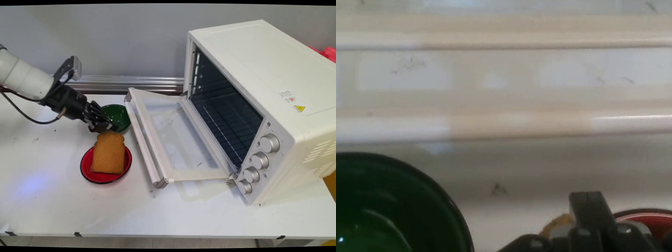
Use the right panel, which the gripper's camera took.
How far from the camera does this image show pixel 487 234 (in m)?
0.321

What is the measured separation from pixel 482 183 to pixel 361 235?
0.304 ft

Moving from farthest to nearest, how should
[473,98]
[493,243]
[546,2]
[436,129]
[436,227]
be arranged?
[546,2] > [473,98] > [493,243] > [436,227] > [436,129]

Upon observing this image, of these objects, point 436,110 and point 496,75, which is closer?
point 436,110

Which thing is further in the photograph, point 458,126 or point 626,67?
point 626,67

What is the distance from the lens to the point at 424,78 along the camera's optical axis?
0.379m

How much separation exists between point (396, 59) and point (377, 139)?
0.586ft

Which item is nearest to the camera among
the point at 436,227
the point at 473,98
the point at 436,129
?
the point at 436,129

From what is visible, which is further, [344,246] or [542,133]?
[344,246]

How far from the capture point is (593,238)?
130mm

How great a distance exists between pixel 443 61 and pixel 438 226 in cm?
16.5

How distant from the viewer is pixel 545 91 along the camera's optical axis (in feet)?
1.262

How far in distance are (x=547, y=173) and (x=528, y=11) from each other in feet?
0.540

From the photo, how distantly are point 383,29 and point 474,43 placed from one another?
0.141ft

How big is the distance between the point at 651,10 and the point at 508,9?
0.454ft

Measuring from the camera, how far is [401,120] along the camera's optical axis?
22.1cm

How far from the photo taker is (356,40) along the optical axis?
206mm

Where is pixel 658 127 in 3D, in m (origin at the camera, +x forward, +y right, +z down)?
(0.240, 0.083, 0.001)

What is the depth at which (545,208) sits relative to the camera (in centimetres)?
33.4

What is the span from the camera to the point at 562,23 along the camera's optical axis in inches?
8.93

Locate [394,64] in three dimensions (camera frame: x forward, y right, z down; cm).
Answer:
(38.3, -9.3, -5.3)

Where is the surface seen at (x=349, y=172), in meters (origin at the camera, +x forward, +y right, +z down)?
(0.275, -0.095, 0.029)

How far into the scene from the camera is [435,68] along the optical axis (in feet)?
1.265
